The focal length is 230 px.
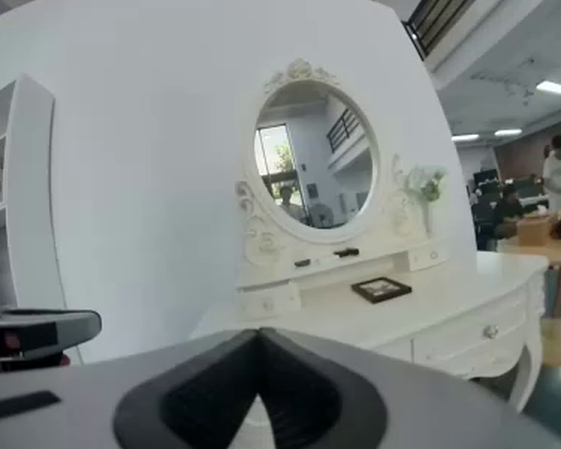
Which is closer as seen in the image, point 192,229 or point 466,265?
point 466,265

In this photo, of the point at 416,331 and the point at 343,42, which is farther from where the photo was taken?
the point at 343,42

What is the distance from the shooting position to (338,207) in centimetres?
83.3

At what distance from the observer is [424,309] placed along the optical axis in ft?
1.409

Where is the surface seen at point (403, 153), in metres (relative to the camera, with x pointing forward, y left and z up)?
(0.835, -0.499, 0.280)

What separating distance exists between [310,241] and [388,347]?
17.09 inches

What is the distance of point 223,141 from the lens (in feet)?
2.634

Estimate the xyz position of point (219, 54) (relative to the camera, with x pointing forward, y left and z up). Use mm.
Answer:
(800, 253, 732)

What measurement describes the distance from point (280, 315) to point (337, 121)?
2.424 ft

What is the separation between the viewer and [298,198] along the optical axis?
2.678 feet

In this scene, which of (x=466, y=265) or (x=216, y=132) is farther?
(x=216, y=132)

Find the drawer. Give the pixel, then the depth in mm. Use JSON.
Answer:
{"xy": [271, 303], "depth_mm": 569}

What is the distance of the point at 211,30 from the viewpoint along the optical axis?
0.800m

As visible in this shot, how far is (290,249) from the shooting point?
0.771 metres

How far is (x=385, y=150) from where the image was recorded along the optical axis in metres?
0.795

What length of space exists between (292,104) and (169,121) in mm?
500

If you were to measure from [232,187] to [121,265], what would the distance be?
54.2cm

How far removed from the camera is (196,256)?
78.9 cm
